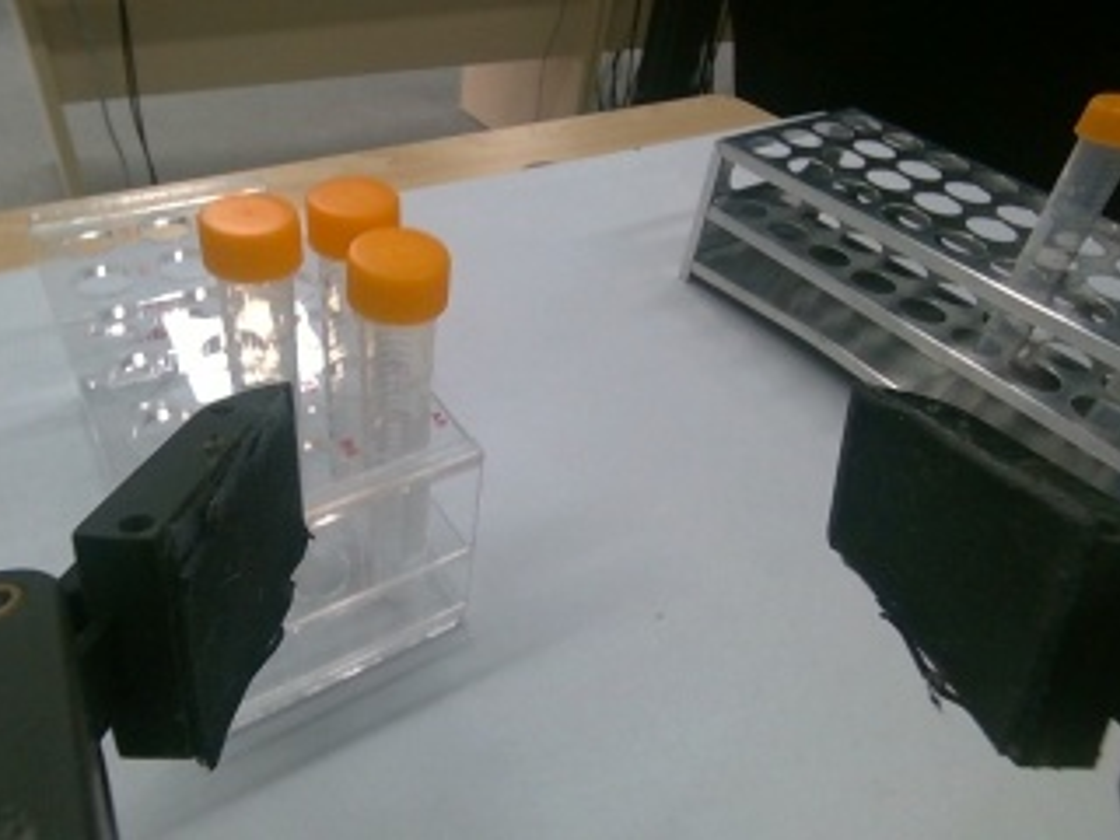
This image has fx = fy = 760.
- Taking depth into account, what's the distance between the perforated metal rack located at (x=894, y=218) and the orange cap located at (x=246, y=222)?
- 26.1 cm
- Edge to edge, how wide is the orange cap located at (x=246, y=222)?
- 2.0 cm
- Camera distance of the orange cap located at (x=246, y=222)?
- 15.5 cm
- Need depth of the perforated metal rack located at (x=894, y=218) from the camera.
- 30.3 cm
